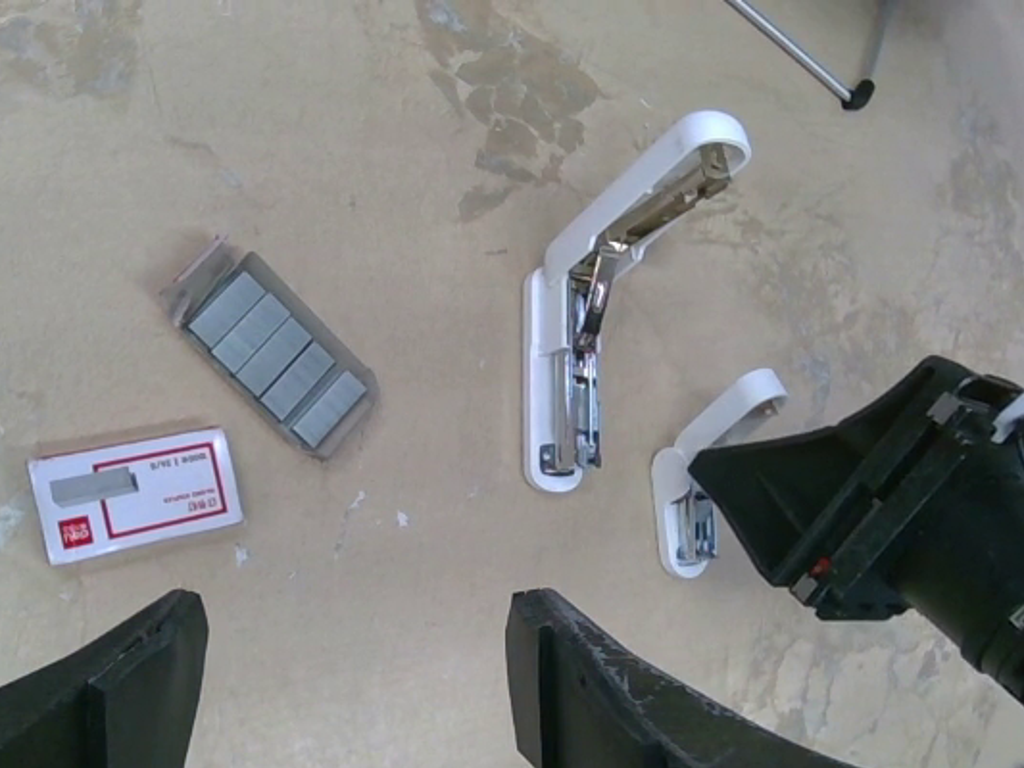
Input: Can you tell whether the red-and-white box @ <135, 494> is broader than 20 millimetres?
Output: Yes
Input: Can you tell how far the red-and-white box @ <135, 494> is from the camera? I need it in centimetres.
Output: 29.1
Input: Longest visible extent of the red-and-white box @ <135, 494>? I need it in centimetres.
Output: 6.7
